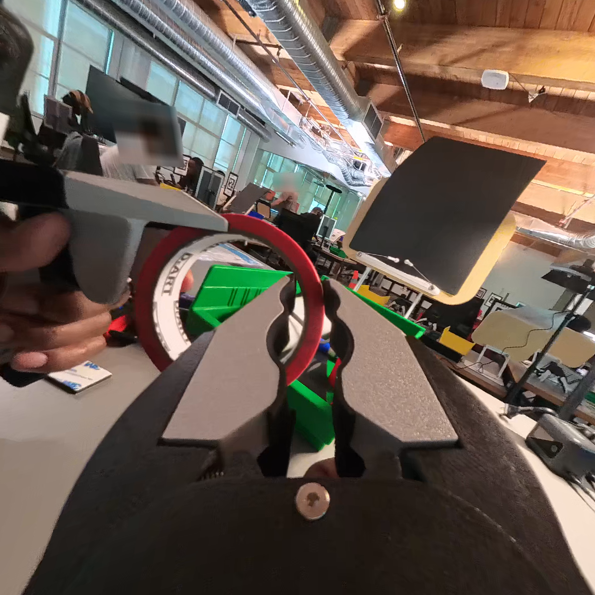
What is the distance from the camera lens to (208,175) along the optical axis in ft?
7.510

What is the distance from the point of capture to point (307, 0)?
3308 mm

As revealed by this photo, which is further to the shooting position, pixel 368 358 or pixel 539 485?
pixel 368 358

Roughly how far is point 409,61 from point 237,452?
430.5cm

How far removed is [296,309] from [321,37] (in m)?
3.791

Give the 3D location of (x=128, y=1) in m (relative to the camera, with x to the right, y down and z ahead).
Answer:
(-2.121, -3.749, 3.891)

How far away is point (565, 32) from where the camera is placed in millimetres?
2467

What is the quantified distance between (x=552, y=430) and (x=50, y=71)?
6793 mm

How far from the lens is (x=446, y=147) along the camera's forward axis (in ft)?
2.384

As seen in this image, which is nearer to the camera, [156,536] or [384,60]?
[156,536]

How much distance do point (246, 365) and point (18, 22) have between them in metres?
0.229

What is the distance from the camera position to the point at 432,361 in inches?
3.31

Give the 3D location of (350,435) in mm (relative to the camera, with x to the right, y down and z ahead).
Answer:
(14, 36, 72)

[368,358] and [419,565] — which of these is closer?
[419,565]

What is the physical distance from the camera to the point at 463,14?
2769mm

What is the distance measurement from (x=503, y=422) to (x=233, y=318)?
59.1cm

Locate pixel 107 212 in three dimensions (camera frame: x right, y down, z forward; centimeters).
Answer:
(-8.1, -3.6, 12.9)

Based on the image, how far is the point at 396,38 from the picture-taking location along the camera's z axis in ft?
10.640

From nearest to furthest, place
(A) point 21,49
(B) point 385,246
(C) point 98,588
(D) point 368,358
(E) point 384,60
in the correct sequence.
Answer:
(C) point 98,588 → (D) point 368,358 → (A) point 21,49 → (B) point 385,246 → (E) point 384,60

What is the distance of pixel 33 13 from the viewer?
13.824ft

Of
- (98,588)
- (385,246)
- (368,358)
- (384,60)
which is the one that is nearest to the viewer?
(98,588)

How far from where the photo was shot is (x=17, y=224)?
133mm

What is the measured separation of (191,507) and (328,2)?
477.5 centimetres
